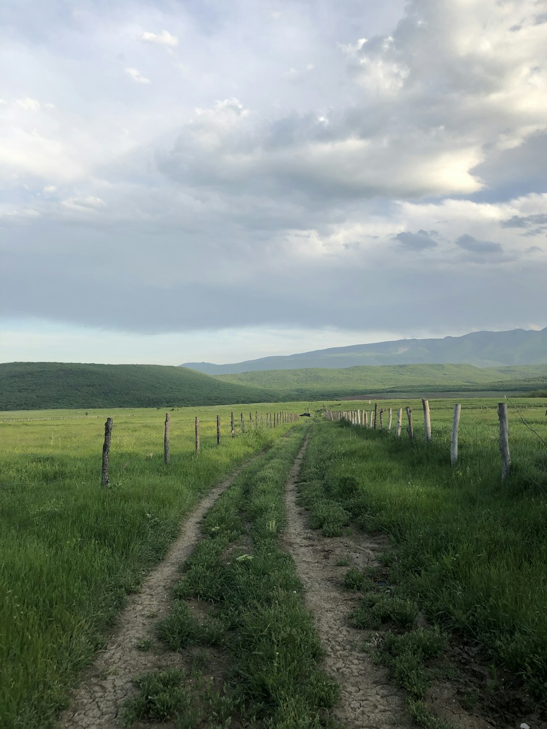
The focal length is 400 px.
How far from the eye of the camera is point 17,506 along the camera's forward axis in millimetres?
10758

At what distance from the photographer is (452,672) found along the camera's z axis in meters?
4.68

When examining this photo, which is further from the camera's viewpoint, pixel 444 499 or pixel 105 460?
pixel 105 460

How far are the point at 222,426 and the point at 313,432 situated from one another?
10764 millimetres

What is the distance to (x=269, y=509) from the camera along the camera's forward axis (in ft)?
36.4

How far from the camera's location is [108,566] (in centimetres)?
738

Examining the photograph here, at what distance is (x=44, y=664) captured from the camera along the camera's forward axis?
15.4 ft

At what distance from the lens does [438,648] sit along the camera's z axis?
5090 mm

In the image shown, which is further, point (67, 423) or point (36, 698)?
point (67, 423)

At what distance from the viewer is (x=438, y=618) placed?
5.79m

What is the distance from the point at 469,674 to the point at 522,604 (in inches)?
50.2

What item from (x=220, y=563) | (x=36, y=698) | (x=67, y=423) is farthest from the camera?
(x=67, y=423)

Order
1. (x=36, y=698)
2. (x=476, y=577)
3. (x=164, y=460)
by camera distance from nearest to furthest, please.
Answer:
(x=36, y=698), (x=476, y=577), (x=164, y=460)

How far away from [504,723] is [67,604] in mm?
5766

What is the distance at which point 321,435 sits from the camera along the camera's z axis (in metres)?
31.4

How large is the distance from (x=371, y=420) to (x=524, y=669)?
25.3 meters

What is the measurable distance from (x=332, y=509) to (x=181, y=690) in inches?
279

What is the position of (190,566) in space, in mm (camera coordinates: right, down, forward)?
(-1662, 4059, 7938)

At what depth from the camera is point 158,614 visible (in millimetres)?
6164

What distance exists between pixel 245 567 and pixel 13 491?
10.1 meters

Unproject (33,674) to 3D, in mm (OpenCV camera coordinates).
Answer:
(-2738, 3533, 4508)

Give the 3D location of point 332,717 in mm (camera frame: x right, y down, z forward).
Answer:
(610, 3625, 4066)

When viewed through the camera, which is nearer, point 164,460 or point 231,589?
point 231,589
